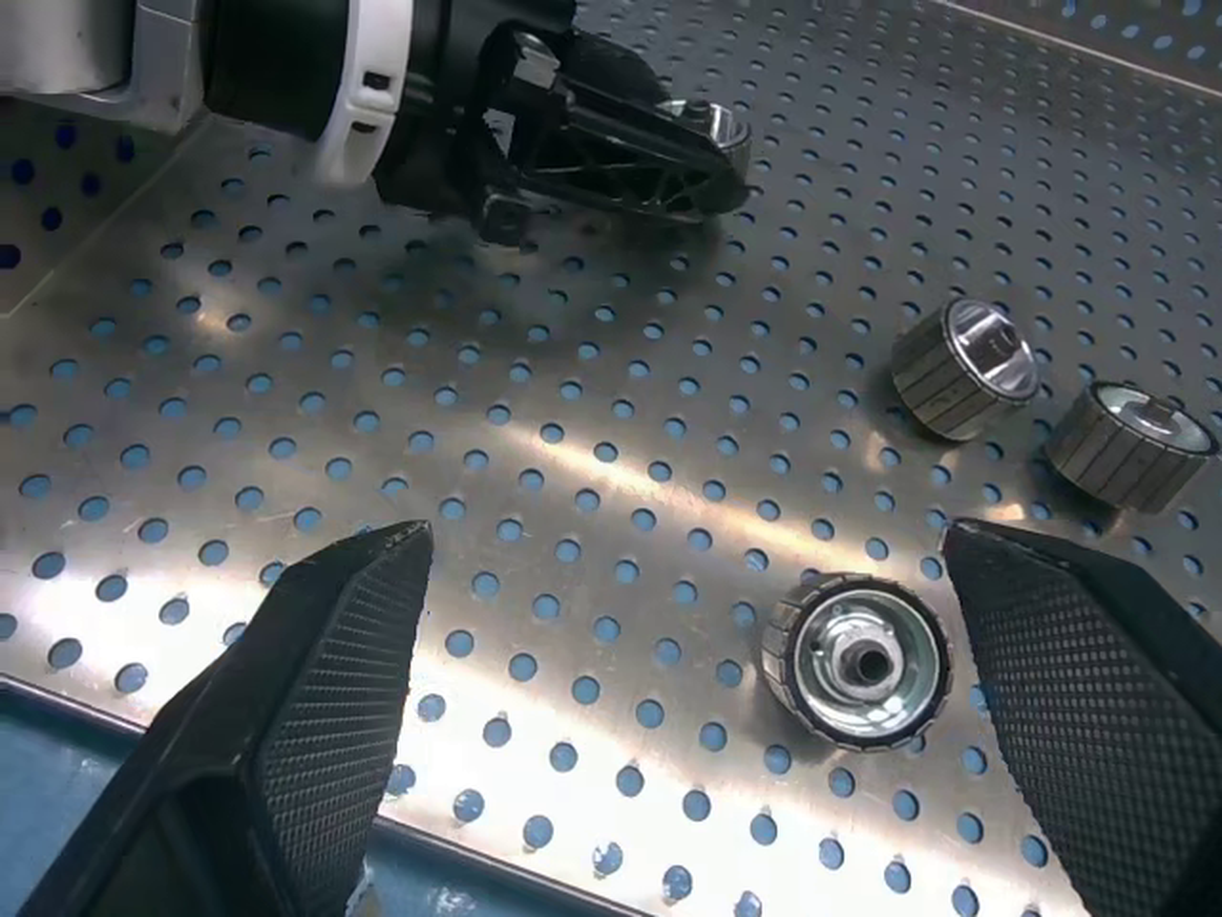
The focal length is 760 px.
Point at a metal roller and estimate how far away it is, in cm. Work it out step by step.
Pixel: (965, 371)
Endpoints: (905, 405), (1018, 334)
Span in the image = √((1018 − 905)² + (405 − 334)²) = 133 px
Physical span ≈ 3.9 cm
Depth = focal length × physical span ÷ span in the image = 760 × 3.9 ÷ 133 = 22.3 cm
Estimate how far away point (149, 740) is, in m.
0.06
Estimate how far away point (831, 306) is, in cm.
25.7
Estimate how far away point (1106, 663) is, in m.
0.07
